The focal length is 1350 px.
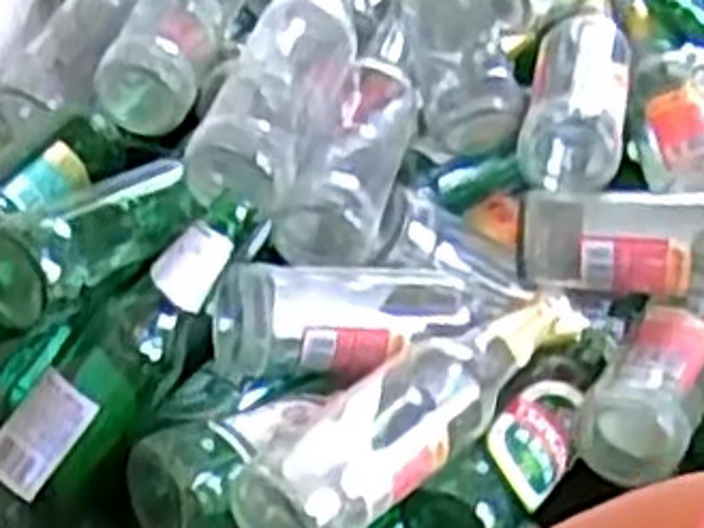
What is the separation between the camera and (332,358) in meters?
0.835

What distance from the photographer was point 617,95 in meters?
0.944

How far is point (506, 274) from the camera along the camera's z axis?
3.068ft

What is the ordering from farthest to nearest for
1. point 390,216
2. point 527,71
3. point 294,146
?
point 527,71, point 390,216, point 294,146

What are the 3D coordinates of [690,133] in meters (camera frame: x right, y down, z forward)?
(0.237, -0.091, 0.948)

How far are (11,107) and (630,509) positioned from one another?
0.699m

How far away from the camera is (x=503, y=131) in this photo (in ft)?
3.115

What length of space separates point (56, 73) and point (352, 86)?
0.210 meters

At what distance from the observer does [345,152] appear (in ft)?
3.054

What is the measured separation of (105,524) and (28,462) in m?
0.084

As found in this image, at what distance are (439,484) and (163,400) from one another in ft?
0.601

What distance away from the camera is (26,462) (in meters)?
0.793

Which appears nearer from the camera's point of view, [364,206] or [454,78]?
[364,206]

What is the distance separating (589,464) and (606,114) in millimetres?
245

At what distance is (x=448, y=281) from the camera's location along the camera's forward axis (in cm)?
90.8

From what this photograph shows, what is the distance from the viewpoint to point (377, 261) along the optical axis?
0.925 metres

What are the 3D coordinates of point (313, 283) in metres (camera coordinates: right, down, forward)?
(-0.024, 0.012, 0.852)

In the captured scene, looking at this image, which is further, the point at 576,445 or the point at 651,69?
the point at 651,69

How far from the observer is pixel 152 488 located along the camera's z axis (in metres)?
0.763

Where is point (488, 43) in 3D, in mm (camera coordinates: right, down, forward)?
(104, -168, 1032)

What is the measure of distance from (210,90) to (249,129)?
12.8 cm

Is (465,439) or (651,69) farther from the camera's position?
(651,69)

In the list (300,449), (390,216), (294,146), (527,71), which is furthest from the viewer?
(527,71)
